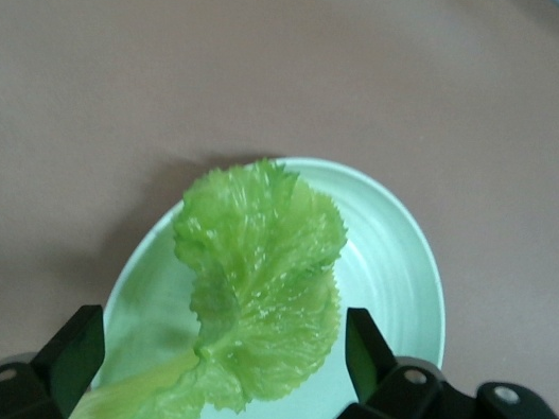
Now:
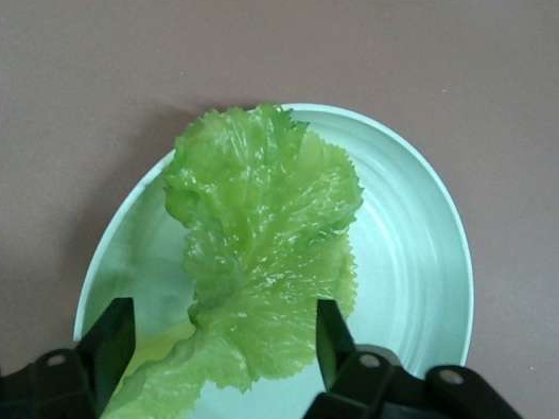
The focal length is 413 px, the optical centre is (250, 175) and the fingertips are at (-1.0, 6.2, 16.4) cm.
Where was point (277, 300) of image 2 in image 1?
[269, 330]
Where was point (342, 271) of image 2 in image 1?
[327, 303]
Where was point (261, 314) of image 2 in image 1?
[255, 343]
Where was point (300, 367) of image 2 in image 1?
[289, 390]
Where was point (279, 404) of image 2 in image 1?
out of view
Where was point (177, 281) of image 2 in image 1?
[184, 318]
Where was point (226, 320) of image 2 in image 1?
[224, 348]
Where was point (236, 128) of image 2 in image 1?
[236, 184]
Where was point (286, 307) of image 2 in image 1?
[277, 336]
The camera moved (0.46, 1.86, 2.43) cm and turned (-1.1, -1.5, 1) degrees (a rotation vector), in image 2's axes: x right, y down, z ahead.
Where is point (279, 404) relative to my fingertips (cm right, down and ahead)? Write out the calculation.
Same point in image 1: out of view, so can't triangulate
Depth ~ 19.9 cm
Right of the camera ~ 1.4 cm
Down from the camera ~ 11.2 cm
Offset = (right, down, depth) - fingertips = (1.4, 11.2, 19.9) - (-1.0, 6.2, 16.4) = (2.4, 5.0, 3.5) cm
Between the fingers? no
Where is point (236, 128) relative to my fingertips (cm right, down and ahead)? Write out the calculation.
Same point in image 1: (236, 184)
Lens distortion: small
Without the rotation = (236, 184) rotated by (1.1, 1.5, -1) degrees = (247, 176)
Disparity in y = 176 - 128 = 48 px
Pixels from centre = 176 - 175 = 1 px
Depth = (focal length * move down - pixels from centre * move ahead) / disparity = (413 * 1.86 - 1 * 2.43) / 48 = (768.18 - 2.43) / 48 = 765.75 / 48 = 16.0 cm
Right of the camera = (x - centre x) * depth / focal length = (236 - 250) * 16.0 / 413 = -0.5 cm
Down from the camera = (y - centre y) * depth / focal length = (128 - 175) * 16.0 / 413 = -1.8 cm
Offset = (right, down, depth) - fingertips = (-0.5, -1.8, 16.0) - (-1.0, 6.2, 16.4) = (0.5, -8.0, -0.4) cm
Between the fingers? no
